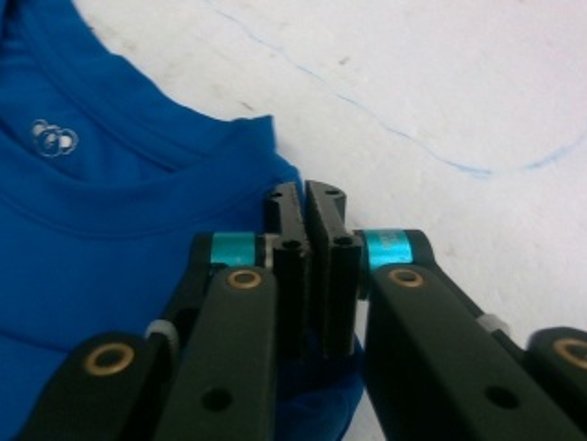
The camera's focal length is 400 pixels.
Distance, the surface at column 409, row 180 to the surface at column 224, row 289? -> About 7.9 centimeters
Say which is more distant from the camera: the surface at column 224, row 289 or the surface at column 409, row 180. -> The surface at column 409, row 180
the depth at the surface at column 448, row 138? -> About 13.2 centimeters
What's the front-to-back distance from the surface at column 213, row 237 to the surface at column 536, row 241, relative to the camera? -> About 3.3 centimeters
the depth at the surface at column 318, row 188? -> About 9.8 centimeters
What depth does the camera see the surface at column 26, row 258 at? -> About 10.7 centimeters
